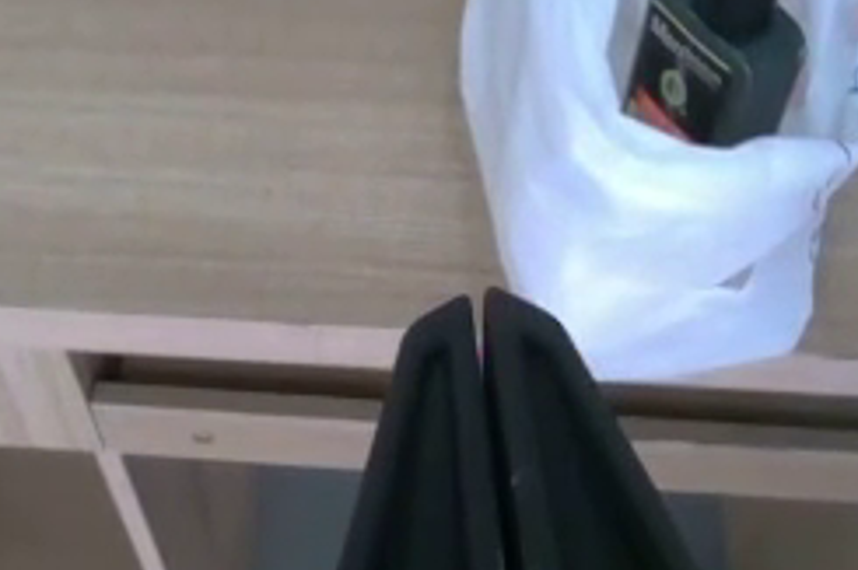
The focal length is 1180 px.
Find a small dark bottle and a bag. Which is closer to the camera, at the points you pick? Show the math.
Small dark bottle: at (726, 47), depth ≈ 46.0 cm
Bag: at (656, 229), depth ≈ 40.5 cm
Compare the depths: 40.5 < 46.0
Closer to the camera: bag
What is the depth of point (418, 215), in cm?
53.6
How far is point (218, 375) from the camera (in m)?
0.604
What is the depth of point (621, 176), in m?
0.391
